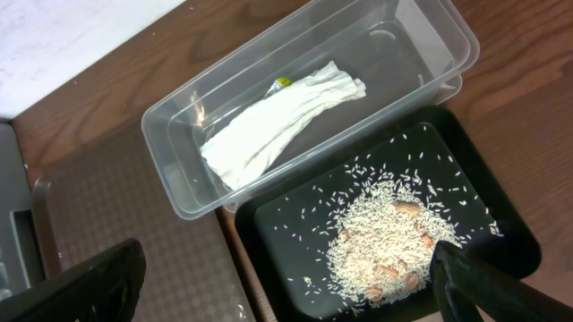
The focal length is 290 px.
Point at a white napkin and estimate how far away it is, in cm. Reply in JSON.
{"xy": [239, 152], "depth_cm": 35.0}
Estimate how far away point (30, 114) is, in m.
0.501
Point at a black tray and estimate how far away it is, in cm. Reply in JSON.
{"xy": [281, 255], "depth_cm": 36.5}
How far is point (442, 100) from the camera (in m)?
0.333
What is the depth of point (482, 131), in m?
0.322
